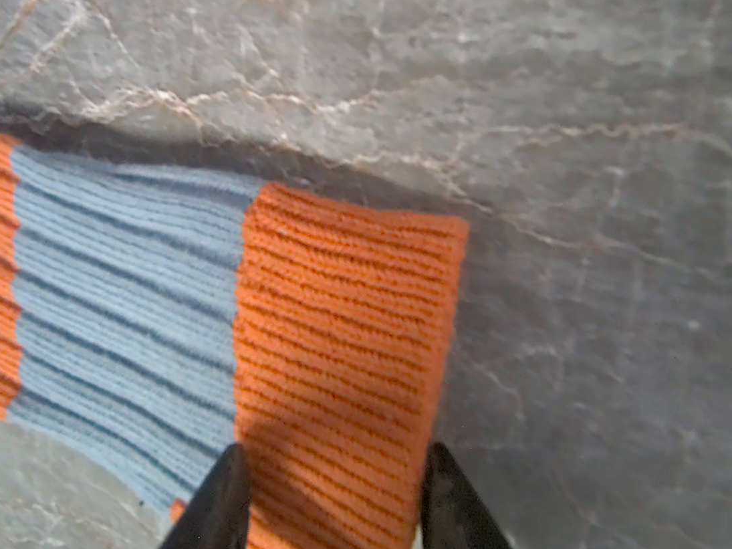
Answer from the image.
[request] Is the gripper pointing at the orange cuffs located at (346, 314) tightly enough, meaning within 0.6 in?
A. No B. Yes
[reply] A
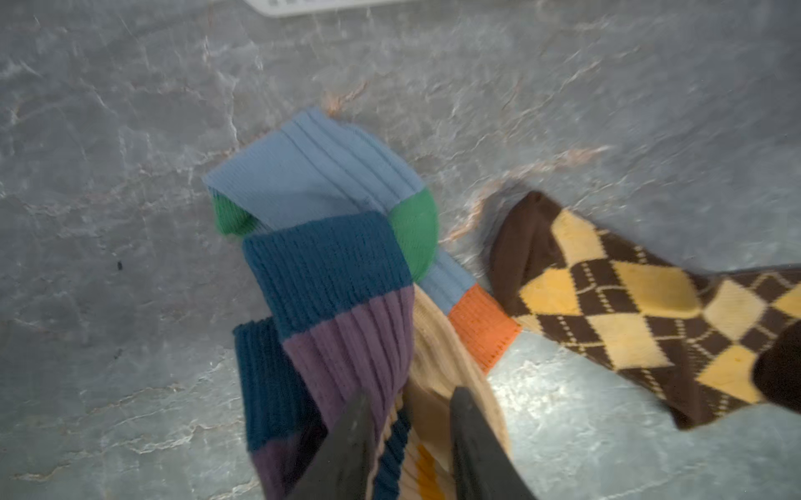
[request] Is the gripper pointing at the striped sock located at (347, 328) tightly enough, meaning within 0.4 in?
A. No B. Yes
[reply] A
